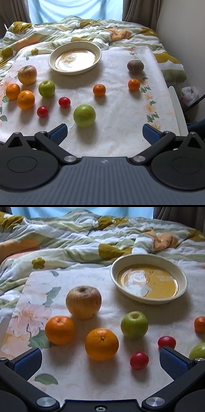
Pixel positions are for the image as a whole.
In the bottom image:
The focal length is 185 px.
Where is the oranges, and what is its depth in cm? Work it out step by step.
Position in the image: (101, 344)
Edge pixels: (84, 346), (118, 343)
Size in the image = √((118 - 84)² + (346 - 343)²) = 34 px
Actual size ≈ 5.7 cm
Depth = focal length × actual size / size in the image = 185 × 5.7 / 34 = 31.0 cm
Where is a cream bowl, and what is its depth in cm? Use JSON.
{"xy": [148, 279], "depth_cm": 47.5}
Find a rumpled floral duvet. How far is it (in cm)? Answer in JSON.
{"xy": [6, 257], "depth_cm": 89.1}
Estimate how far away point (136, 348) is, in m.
0.336
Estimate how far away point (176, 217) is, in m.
1.387
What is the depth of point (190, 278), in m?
0.492
